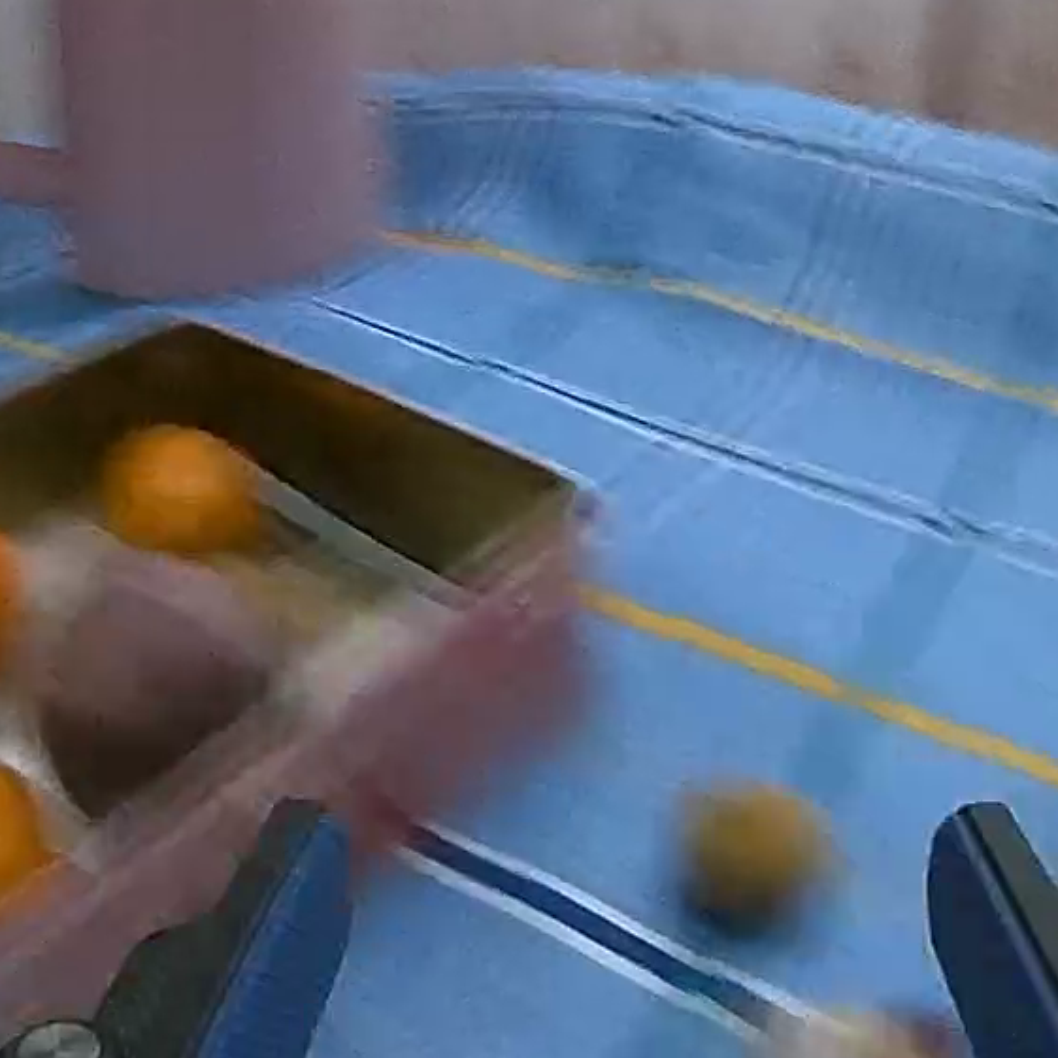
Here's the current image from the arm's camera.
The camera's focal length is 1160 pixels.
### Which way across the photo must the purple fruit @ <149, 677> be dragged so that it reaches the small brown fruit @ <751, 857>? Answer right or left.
Right

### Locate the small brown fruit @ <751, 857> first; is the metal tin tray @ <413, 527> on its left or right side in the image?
Left

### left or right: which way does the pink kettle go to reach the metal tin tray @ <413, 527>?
Right

